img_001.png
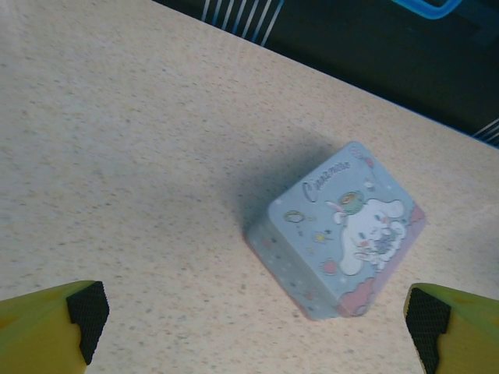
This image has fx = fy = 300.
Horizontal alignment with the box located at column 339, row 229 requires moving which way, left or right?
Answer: right
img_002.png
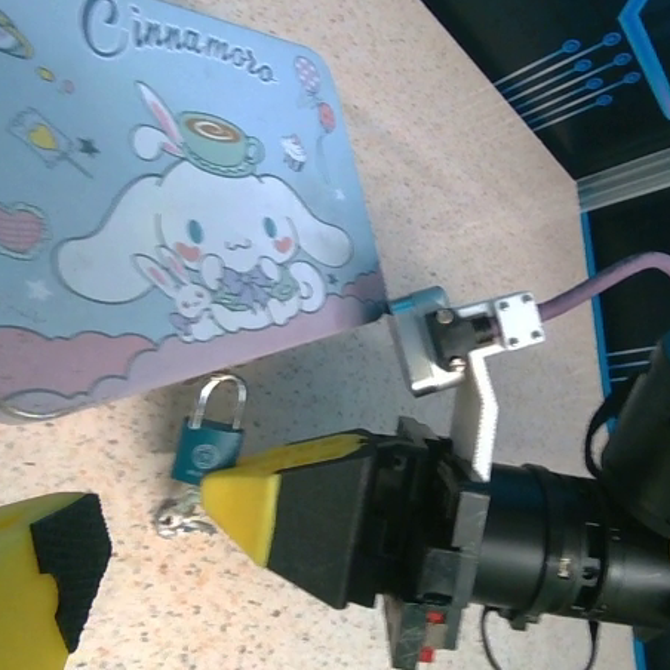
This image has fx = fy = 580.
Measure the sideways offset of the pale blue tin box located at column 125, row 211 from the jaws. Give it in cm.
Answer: left 7.9 cm
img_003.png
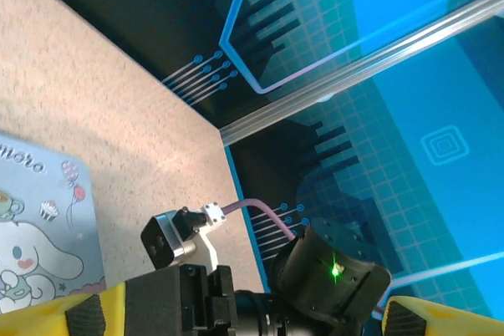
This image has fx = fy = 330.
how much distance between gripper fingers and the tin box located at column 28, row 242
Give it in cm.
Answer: 17.7 cm
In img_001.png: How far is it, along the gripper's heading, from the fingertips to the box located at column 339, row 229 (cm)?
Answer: 18.2 cm
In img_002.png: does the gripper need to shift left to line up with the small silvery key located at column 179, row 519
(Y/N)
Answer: Y
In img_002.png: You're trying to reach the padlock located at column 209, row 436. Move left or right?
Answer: left
